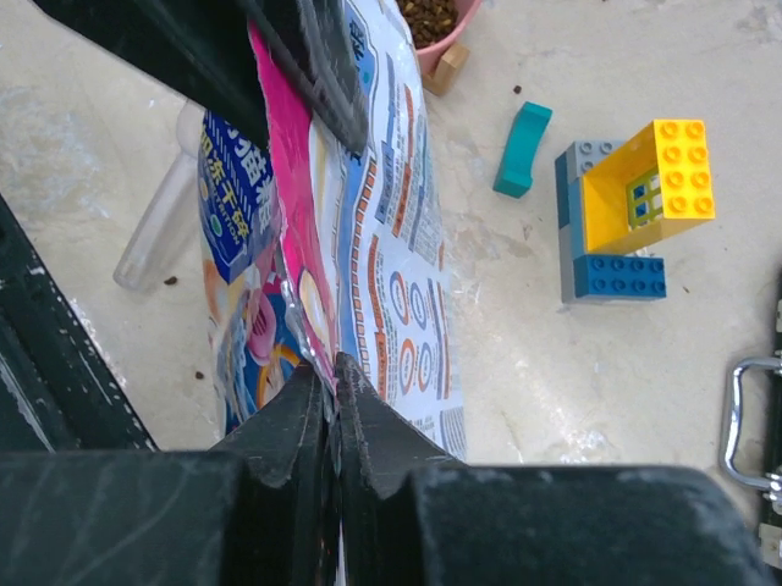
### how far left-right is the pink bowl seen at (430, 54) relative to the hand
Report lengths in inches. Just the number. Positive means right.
3.1

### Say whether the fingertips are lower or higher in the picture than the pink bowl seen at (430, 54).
lower

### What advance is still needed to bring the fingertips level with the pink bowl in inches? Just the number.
13.6

